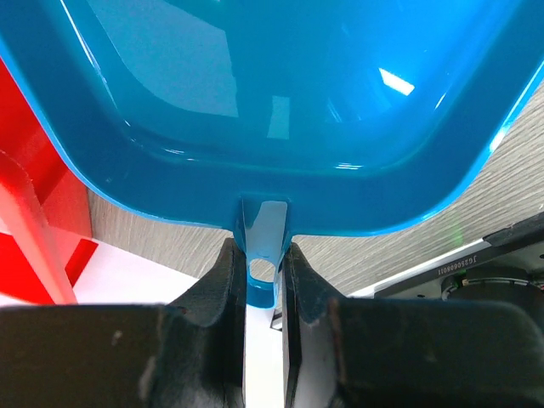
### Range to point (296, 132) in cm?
11cm

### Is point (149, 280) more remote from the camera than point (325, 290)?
yes

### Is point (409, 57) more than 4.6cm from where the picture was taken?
yes

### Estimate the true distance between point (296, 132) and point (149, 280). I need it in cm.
38cm

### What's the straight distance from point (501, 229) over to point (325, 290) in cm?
17cm

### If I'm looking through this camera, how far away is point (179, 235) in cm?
31cm

